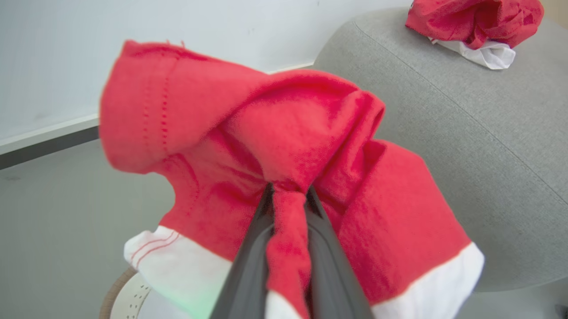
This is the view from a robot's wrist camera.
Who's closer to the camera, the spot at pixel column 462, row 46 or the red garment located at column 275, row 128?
red garment located at column 275, row 128

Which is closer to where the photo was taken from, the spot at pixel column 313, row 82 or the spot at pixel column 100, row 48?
spot at pixel column 313, row 82

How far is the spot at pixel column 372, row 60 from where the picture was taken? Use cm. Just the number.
36.5

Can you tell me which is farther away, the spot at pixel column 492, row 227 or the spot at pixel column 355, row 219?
spot at pixel column 492, row 227

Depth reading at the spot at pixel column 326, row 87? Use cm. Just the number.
10.3

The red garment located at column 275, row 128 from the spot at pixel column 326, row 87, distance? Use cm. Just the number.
3.9

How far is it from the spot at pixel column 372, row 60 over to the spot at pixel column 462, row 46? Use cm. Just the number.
12.9

